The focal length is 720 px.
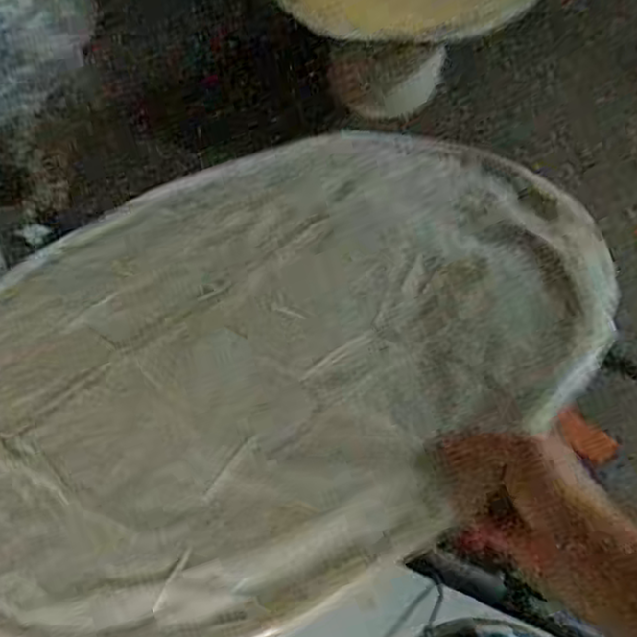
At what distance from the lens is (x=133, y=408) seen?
59.8 cm

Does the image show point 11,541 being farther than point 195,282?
No

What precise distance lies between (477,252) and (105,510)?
1.215 feet

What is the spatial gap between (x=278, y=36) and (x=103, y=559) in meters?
1.600

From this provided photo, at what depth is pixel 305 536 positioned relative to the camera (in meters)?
0.446

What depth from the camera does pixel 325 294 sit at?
64.7 centimetres

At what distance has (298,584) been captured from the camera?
1.399 feet

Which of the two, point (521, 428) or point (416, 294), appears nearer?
point (521, 428)

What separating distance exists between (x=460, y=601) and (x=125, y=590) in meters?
0.321

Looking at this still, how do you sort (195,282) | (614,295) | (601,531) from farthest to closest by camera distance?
(195,282), (614,295), (601,531)

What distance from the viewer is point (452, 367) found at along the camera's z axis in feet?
1.755

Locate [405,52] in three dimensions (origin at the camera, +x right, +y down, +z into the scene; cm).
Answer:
(18.5, -58.5, 170.6)

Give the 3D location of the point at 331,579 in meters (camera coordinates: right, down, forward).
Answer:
(0.008, 0.157, 0.422)

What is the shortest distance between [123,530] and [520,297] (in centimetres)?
34.5

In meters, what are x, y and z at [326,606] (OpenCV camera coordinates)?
(0.005, 0.171, 0.414)

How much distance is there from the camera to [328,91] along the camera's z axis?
1.844 meters

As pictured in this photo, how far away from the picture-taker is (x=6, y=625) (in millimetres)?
447

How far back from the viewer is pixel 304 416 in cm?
53.2

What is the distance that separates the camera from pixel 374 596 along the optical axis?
63.8 cm

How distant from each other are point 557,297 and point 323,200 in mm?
307

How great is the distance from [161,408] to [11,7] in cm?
123.1

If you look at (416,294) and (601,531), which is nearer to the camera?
(601,531)

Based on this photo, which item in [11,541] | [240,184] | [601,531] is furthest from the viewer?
[240,184]
